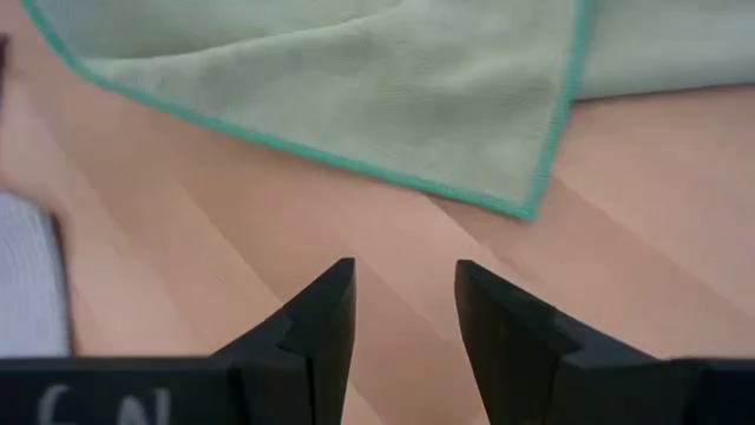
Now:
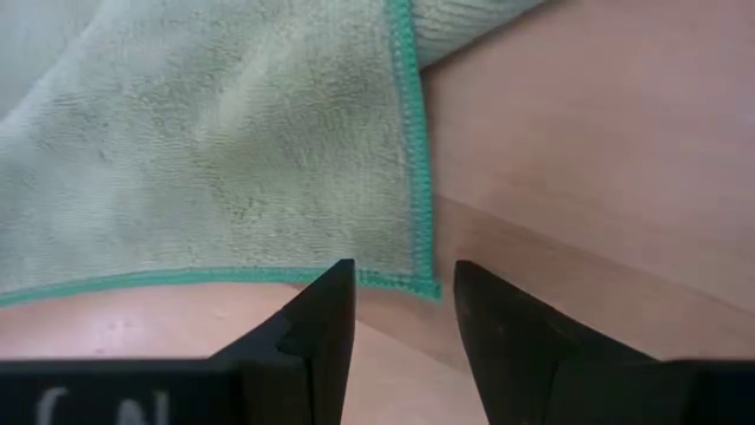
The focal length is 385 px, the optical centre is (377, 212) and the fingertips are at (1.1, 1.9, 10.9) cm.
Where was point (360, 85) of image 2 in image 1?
[537, 93]
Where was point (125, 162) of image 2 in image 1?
[368, 81]
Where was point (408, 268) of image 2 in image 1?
[518, 202]
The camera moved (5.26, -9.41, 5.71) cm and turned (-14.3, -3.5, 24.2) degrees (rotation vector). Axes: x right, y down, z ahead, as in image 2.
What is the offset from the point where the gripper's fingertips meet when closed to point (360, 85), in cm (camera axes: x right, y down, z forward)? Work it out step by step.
In image 1: (537, 93)
Lens distortion: small
Corrected for the turn = (537, 93) rotated by (14.3, 3.5, -24.2) degrees = (494, -100)
Disparity in y = -100 − 85 = -185 px
Pixels from centre = -100 − 212 = -312 px
Depth = (focal length × move down − pixels from centre × move ahead) ÷ disparity = (385 × (-9.41) − (-312) × 5.71) ÷ (-185) = (-3622.85 − (-1781.52)) ÷ (-185) = -1841.33 ÷ (-185) = 10.0 cm
Right of the camera = (x − centre x) × depth ÷ focal length = (360 − 377) × 10.0 ÷ 385 = -0.4 cm
Down from the camera = (y − centre y) × depth ÷ focal length = (85 − 212) × 10.0 ÷ 385 = -3.3 cm
From the fingertips = (right, down, depth) − fingertips = (-0.4, -3.3, 10.0) − (1.1, 1.9, 10.9) = (-1.5, -5.2, -0.9) cm
Between the fingers? no
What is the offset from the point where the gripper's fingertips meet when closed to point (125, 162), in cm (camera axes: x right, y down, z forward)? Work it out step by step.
In image 1: (368, 81)
Lens distortion: small
Corrected for the turn = (368, 81) rotated by (14.3, 3.5, -24.2) degrees = (310, -22)
Disparity in x = 310 − 125 = 185 px
Pixels from centre = 310 − 377 = -67 px
Depth = (focal length × move right − pixels from centre × move ahead) ÷ disparity = (385 × 5.26 − (-67) × 5.71) ÷ 185 = (2025.1 − (-382.57)) ÷ 185 = 2407.67 ÷ 185 = 13.0 cm
Right of the camera = (x − centre x) × depth ÷ focal length = (125 − 377) × 13.0 ÷ 385 = -8.5 cm
Down from the camera = (y − centre y) × depth ÷ focal length = (162 − 212) × 13.0 ÷ 385 = -1.7 cm
From the fingertips = (right, down, depth) − fingertips = (-8.5, -1.7, 13.0) − (1.1, 1.9, 10.9) = (-9.6, -3.6, 2.1) cm
Between the fingers? no
